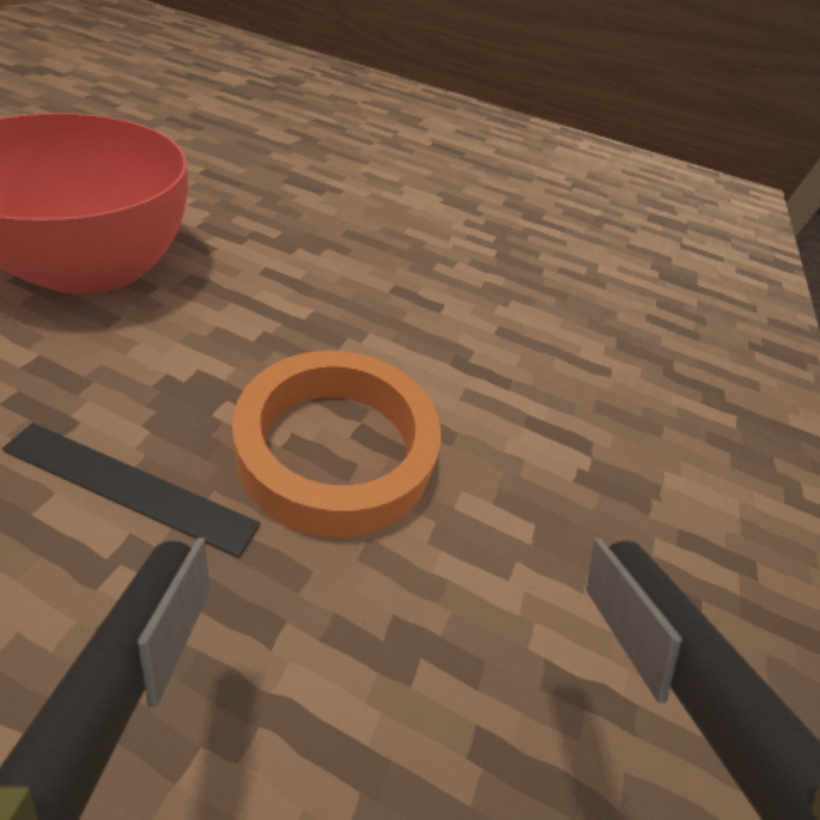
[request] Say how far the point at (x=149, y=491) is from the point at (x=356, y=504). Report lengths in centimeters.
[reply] 9.7 cm
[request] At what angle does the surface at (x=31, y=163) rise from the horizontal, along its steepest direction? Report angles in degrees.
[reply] 71 degrees
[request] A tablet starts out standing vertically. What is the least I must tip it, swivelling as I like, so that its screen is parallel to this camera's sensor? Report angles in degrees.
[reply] 47 degrees
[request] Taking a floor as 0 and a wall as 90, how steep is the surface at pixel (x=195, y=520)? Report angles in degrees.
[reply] 0 degrees
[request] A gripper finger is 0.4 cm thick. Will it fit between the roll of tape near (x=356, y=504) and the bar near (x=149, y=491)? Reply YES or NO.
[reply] YES
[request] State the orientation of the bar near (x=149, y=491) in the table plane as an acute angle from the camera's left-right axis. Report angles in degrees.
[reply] 19 degrees
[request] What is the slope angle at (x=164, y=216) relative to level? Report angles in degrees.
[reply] 80 degrees
